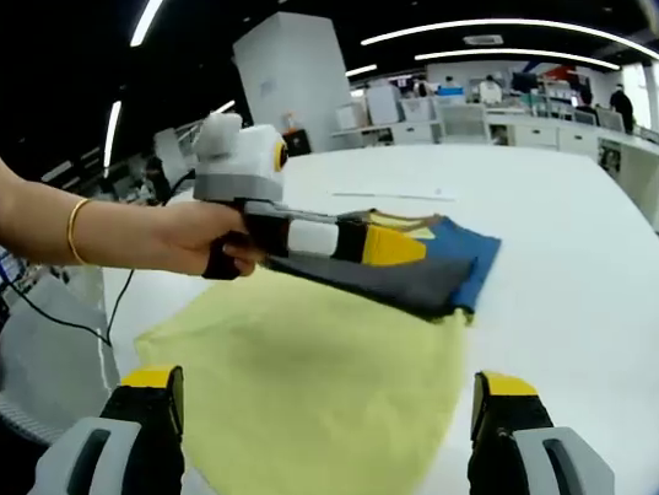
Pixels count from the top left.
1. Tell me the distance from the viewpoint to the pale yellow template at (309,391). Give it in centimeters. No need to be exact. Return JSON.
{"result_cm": 19}
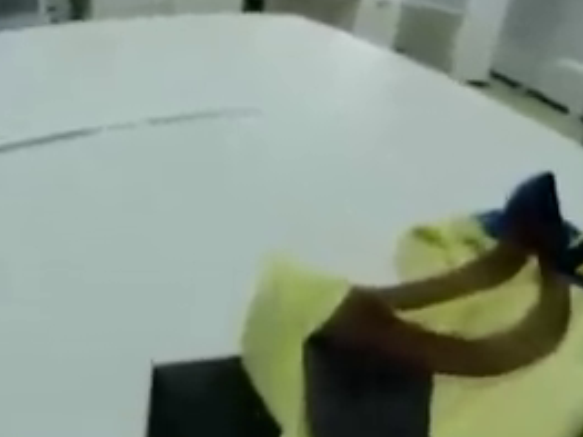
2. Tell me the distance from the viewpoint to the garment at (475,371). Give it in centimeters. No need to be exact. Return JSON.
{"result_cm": 16}
